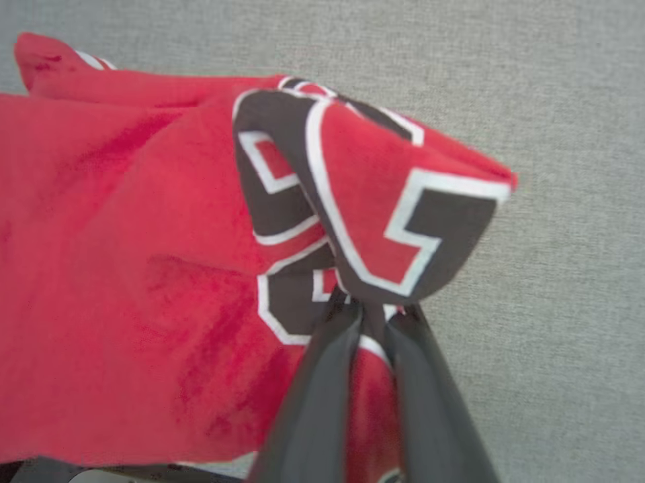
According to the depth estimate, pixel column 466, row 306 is 14 centimetres from the camera.
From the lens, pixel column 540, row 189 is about 14 centimetres away.
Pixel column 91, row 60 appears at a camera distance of 15 centimetres.
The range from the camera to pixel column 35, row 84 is 15 centimetres.
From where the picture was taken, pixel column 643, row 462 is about 12 centimetres away.
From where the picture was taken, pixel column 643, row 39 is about 13 centimetres away.
